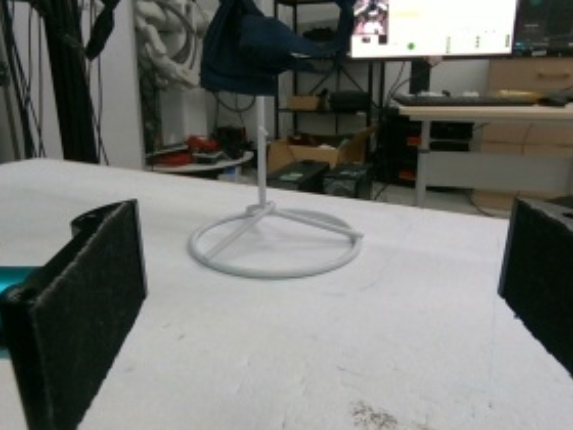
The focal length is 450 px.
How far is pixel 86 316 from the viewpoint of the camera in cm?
7.4

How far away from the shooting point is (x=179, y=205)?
1.479 ft

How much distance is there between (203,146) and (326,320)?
298.3 centimetres

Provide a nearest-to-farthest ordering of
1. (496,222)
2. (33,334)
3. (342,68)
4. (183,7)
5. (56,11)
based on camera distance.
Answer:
(33,334), (496,222), (56,11), (183,7), (342,68)

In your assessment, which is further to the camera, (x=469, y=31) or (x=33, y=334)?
(x=469, y=31)

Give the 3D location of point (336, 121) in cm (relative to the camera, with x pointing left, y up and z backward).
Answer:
(-35.9, 67.1, -320.1)

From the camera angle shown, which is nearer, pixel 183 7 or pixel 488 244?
pixel 488 244

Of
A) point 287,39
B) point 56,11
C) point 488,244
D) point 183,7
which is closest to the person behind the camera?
point 287,39

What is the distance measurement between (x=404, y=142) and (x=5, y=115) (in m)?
2.199

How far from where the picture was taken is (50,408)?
65mm

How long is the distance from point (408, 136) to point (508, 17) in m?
1.226

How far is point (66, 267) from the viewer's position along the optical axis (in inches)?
2.72

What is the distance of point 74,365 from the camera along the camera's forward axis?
0.070 metres

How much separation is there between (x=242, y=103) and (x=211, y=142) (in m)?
0.547

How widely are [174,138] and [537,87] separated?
7.673ft

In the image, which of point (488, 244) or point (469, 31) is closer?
point (488, 244)

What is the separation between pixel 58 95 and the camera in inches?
54.20

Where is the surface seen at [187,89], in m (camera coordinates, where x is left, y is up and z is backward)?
(0.673, 0.854, -2.981)

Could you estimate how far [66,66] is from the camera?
1.343m

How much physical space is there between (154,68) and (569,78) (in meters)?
2.330

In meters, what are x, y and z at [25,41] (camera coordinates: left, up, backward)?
(1.050, 0.696, -1.739)

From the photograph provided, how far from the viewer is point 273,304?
0.267 metres

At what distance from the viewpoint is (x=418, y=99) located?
5.115 feet
